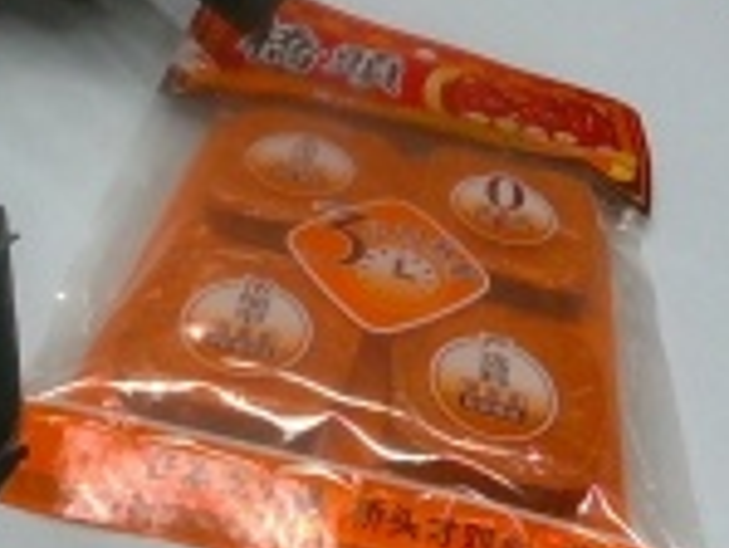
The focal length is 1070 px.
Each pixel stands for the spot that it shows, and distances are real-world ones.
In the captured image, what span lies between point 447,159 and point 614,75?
0.154 meters

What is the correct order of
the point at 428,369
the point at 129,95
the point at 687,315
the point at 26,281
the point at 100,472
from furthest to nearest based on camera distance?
the point at 129,95 > the point at 687,315 > the point at 26,281 > the point at 428,369 > the point at 100,472

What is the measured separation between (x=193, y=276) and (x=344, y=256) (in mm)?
46

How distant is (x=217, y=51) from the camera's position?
0.407 m

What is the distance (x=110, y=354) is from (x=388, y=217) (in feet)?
0.326

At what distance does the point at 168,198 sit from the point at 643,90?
0.239 metres

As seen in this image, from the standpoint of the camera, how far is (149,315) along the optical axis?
0.290 metres

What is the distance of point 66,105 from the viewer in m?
0.391

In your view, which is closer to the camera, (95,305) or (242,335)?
(242,335)

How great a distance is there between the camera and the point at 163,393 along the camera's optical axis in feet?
0.891

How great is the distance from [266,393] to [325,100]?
0.151m

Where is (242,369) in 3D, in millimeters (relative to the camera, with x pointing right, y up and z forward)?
(-32, -24, 278)

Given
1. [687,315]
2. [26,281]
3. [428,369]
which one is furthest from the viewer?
[687,315]

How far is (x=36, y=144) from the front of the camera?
0.371 metres

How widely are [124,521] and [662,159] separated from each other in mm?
276

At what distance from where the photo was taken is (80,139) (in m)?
0.377

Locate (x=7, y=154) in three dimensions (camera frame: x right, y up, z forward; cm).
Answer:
(-12.4, 4.2, 36.3)

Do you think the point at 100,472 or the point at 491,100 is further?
the point at 491,100

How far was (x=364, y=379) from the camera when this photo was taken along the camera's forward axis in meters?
0.284

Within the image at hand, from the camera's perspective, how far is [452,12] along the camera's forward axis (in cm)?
50.4

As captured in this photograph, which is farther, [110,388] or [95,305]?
[95,305]

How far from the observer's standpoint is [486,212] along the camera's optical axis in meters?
0.346

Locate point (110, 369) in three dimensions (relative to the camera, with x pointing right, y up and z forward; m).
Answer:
(-0.067, -0.025, 0.278)
